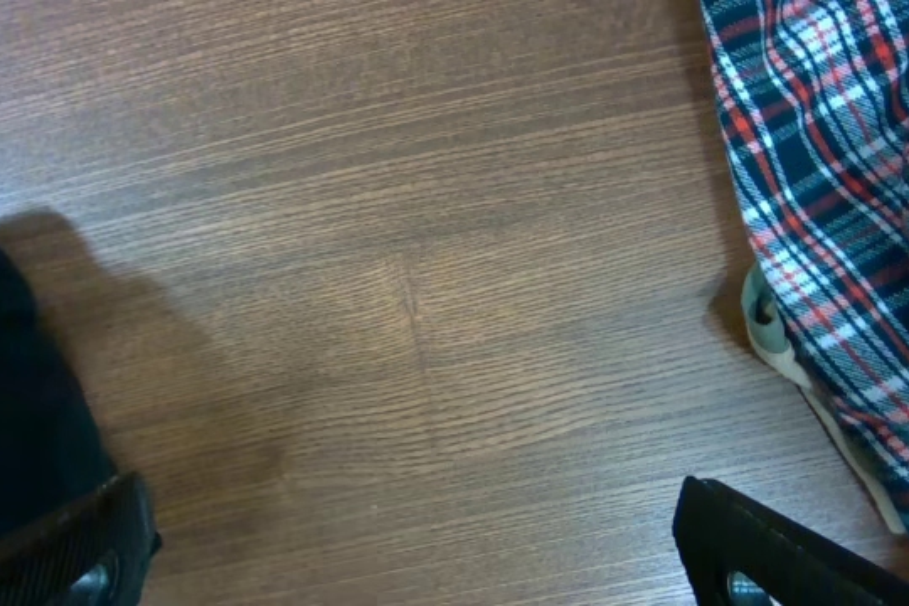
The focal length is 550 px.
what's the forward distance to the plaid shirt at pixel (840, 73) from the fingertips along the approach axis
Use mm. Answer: Around 193 mm
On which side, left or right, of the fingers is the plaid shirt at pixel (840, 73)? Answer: Right
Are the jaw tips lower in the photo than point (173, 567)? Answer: No
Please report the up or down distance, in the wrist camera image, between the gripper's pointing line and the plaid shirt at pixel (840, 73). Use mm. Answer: Up: 64 mm
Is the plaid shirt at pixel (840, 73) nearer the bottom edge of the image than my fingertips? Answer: No
